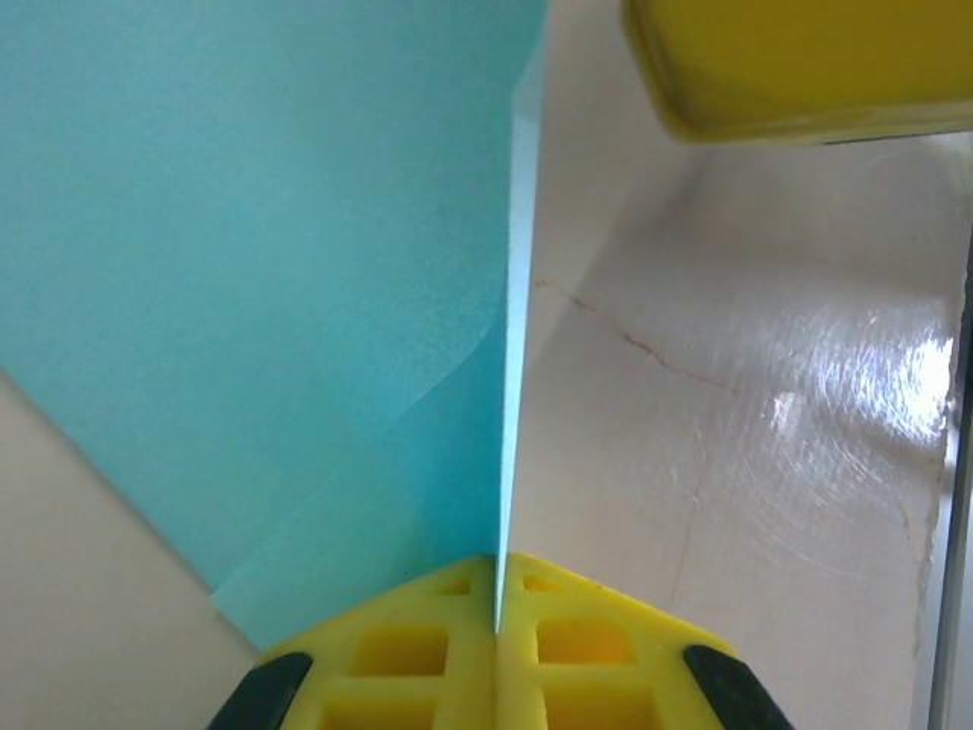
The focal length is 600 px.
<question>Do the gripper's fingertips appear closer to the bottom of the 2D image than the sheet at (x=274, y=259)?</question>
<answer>Yes.</answer>
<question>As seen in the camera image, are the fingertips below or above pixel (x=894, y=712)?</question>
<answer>The fingertips appear above pixel (x=894, y=712) in the camera image.</answer>
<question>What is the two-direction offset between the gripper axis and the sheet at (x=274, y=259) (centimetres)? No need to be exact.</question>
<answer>The in-plane displacement from the gripper axis to the sheet at (x=274, y=259) amounts to 4 centimetres to the left and 5 centimetres up.</answer>
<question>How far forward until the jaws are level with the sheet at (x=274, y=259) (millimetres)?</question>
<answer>Estimated 23 millimetres.</answer>
